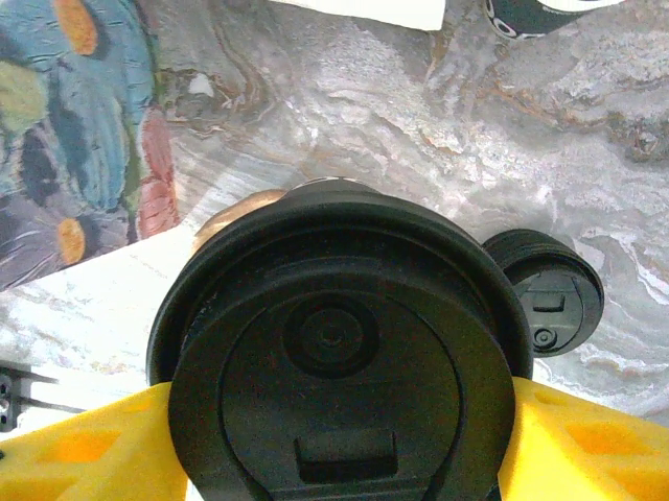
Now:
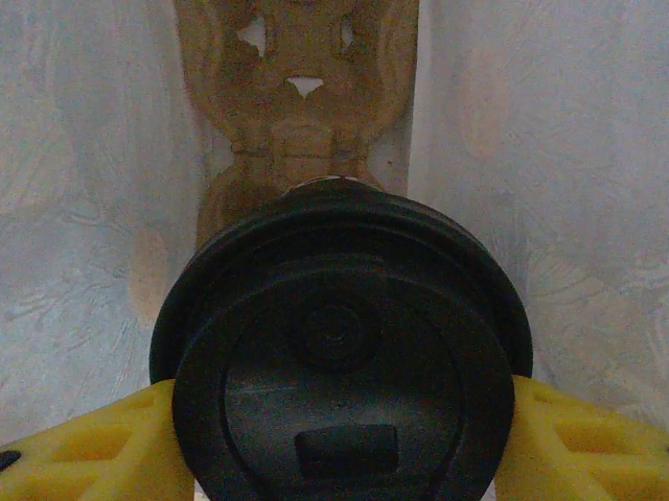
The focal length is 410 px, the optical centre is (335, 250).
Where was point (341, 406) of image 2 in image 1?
moved
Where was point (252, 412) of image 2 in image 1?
moved
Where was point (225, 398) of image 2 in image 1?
on the gripper
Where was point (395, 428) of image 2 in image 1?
moved
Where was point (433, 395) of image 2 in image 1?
moved
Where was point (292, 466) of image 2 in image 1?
moved
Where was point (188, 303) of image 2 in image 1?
on the gripper
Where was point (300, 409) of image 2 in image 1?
moved
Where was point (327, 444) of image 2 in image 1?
moved
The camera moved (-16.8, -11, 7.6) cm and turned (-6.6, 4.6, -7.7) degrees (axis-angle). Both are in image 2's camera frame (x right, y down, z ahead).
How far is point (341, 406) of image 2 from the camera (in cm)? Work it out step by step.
Same point in image 1: it moved, so can't triangulate
Depth ≈ 7.9 cm
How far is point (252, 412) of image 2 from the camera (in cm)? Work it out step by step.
Same point in image 1: it moved, so can't triangulate
Depth ≈ 7.9 cm
